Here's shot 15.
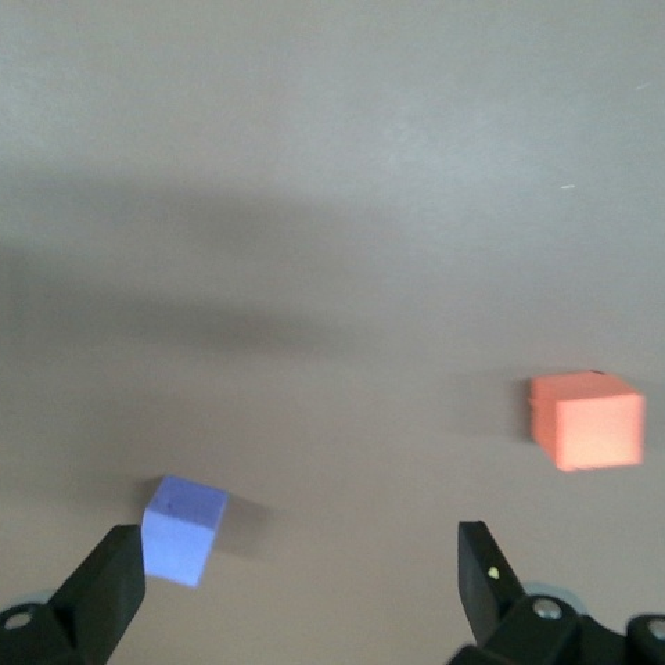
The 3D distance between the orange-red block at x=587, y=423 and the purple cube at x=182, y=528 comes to 0.335 m.
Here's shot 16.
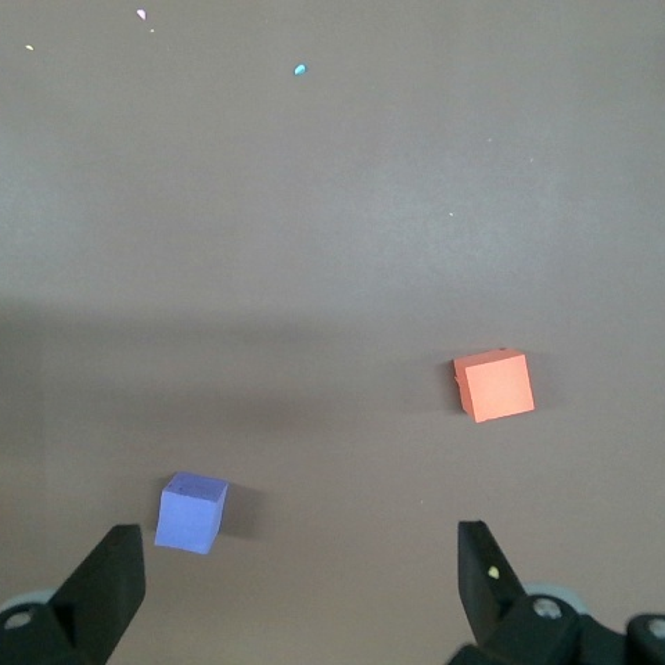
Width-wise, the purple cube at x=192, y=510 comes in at 0.066 m.
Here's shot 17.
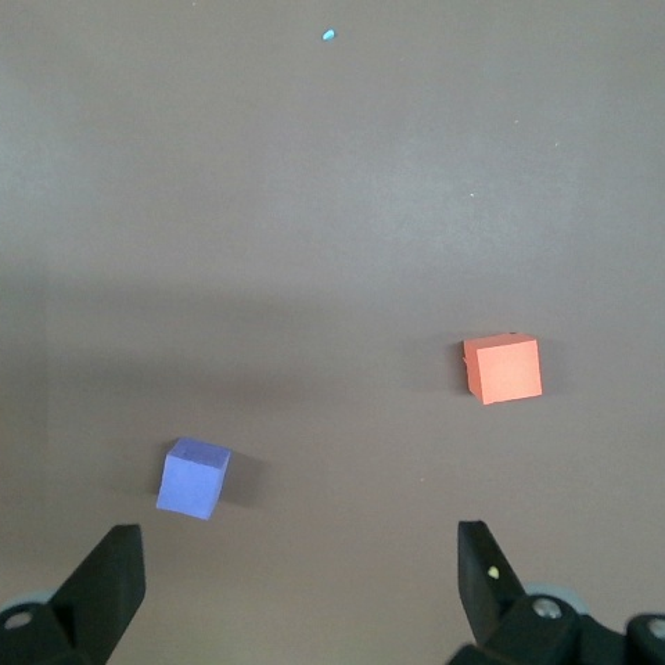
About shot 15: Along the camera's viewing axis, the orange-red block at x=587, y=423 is 0.407 m out.
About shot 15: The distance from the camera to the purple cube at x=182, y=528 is 0.442 m.
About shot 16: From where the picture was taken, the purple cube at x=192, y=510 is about 0.566 m away.
